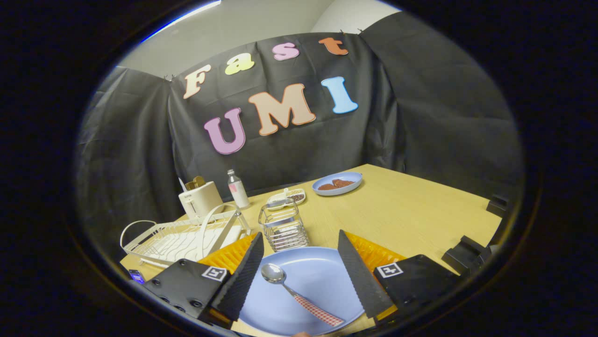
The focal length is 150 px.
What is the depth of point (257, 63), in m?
0.819
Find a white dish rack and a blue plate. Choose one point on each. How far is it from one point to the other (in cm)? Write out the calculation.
White dish rack: at (185, 239), depth ≈ 38.1 cm
Blue plate: at (347, 176), depth ≈ 65.4 cm
Offset across the image ≈ 67.4 cm
Depth offset = 65.4 - 38.1 = 27.3 cm
Straight-line distance = √(offset across the image² + depth offset²) = √(67.4² + 27.3²) = 72.7 cm
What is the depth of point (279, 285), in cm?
18.2
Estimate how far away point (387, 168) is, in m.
0.863
